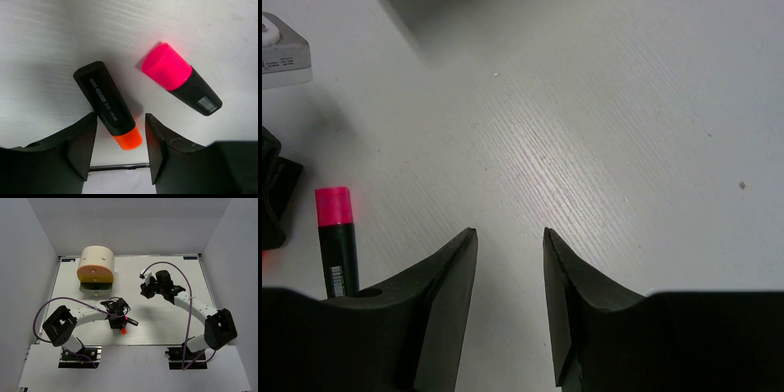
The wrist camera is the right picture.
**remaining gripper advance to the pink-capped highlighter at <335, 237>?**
About 2.4 inches.

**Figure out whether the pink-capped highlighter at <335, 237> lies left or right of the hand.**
Left, that's it.

